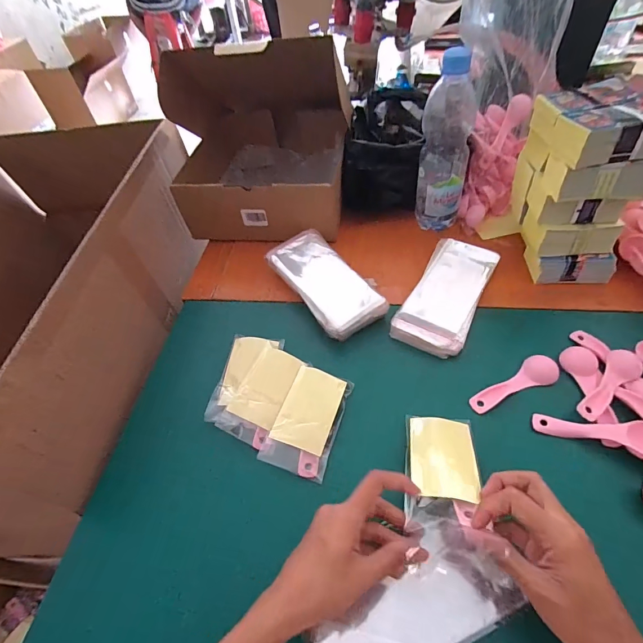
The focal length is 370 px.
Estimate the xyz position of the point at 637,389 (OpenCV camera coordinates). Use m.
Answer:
(0.341, 0.073, 0.394)

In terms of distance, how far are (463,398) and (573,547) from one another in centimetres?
18.0

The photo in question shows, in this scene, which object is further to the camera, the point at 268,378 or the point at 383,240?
the point at 383,240

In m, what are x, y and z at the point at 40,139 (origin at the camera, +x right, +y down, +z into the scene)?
(-0.553, -0.359, 0.720)

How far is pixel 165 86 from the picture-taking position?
549mm

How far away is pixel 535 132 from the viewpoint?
475 mm

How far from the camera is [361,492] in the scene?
0.29 m

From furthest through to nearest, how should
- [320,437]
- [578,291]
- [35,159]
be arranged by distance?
[35,159] → [578,291] → [320,437]

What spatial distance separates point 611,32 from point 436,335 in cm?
108.7

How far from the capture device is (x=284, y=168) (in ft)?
2.43

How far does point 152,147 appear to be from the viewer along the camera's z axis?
564 millimetres

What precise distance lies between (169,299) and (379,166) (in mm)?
397

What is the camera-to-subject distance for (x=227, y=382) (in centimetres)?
44.3

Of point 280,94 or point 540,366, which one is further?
point 280,94

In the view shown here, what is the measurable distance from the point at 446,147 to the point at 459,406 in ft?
1.12

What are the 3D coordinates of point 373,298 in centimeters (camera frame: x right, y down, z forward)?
(6.6, -2.9, 46.6)

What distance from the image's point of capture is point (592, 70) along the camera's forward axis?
93.7 centimetres

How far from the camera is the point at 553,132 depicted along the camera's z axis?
1.419ft

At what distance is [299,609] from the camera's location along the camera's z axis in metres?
0.25

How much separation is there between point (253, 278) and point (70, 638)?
1.472ft

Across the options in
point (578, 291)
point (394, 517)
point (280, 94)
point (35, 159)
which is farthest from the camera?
point (35, 159)

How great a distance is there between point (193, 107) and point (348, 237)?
0.34m

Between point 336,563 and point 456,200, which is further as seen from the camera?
point 456,200
